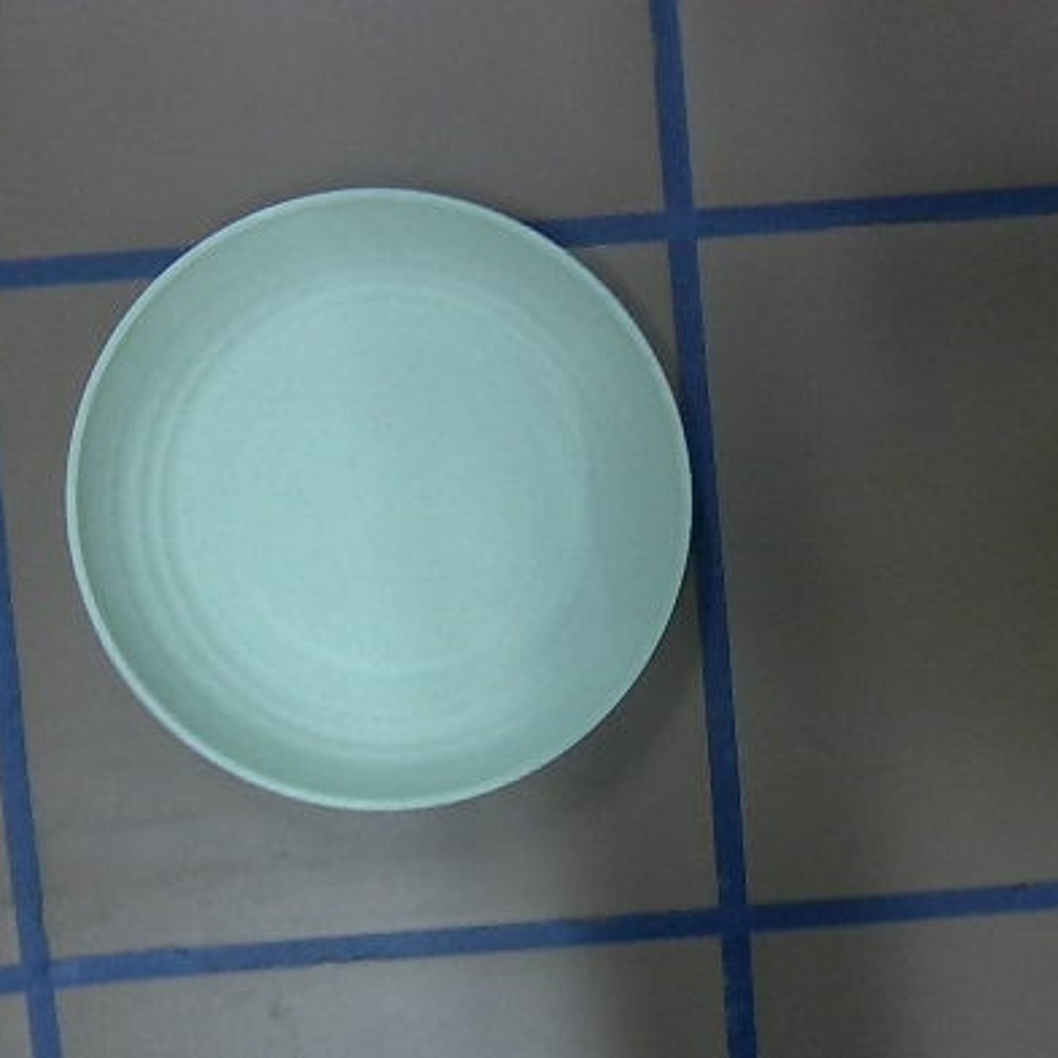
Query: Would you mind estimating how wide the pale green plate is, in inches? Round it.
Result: approximately 8 in
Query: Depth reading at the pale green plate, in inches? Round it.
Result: approximately 17 in
